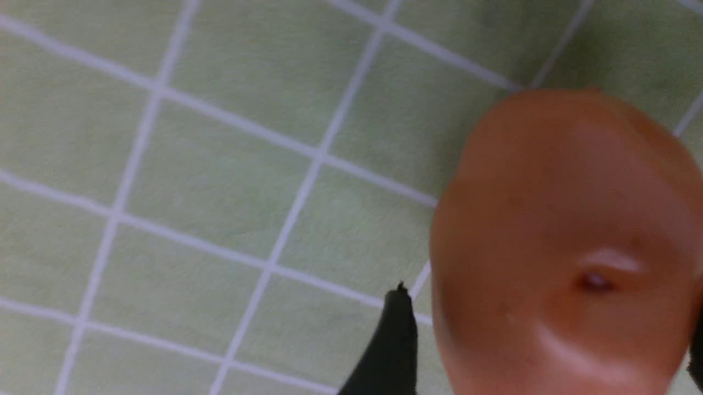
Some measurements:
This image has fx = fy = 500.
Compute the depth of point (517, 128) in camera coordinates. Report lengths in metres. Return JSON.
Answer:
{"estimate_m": 0.102}
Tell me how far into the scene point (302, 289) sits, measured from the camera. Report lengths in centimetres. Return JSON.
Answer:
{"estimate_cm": 16.4}
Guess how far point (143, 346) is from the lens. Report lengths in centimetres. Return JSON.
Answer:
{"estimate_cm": 16.8}
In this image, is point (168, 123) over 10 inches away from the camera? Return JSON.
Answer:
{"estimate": false}
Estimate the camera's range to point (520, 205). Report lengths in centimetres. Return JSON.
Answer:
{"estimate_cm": 9.5}
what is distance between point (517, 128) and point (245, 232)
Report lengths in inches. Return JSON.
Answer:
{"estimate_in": 3.5}
